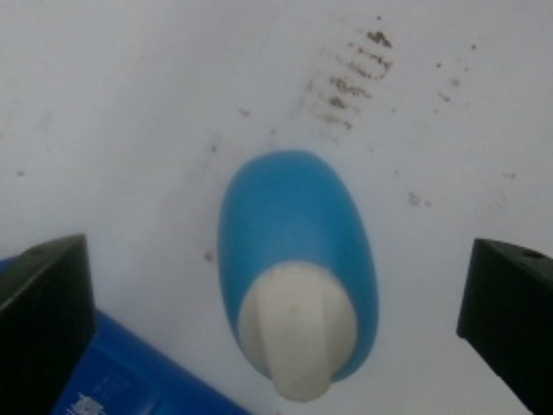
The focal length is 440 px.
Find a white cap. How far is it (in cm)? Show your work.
Location: (296, 314)
Edges: (254, 282), (340, 368)
Apparent size = √((340 − 254)² + (368 − 282)²) = 122 px
Physical size ≈ 3.3 cm
Distance from the camera = focal length × physical size / apparent size = 440 × 3.3 / 122 = 11.9 cm
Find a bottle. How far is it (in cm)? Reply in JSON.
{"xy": [296, 272], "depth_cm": 12.5}
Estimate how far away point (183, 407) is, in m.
0.296
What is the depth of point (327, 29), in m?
0.278
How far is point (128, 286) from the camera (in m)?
0.334
